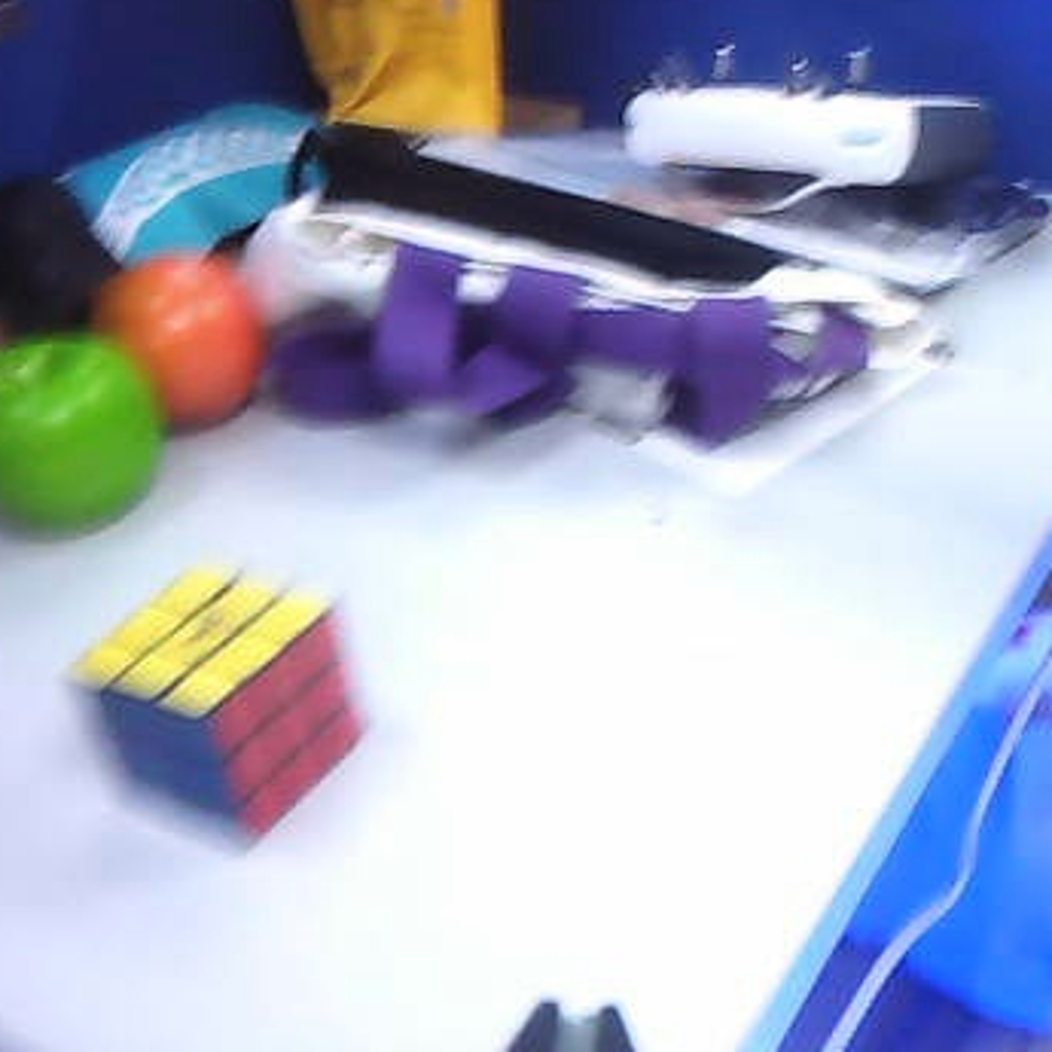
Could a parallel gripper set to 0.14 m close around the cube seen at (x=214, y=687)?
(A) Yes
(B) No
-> (A) Yes
